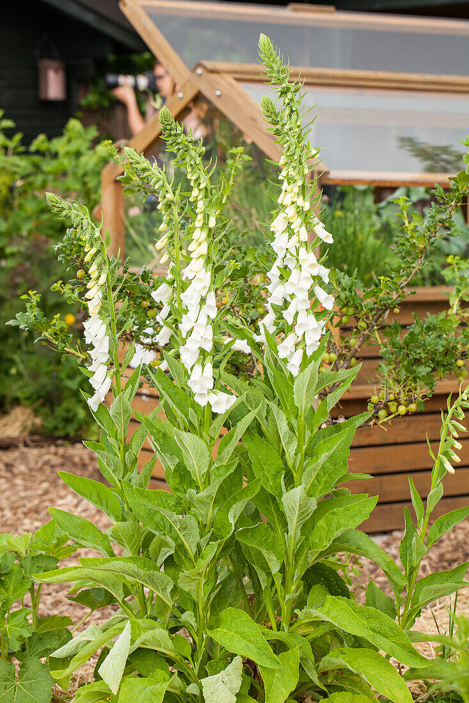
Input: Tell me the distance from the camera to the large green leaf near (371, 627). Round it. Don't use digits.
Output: two hundred two centimetres
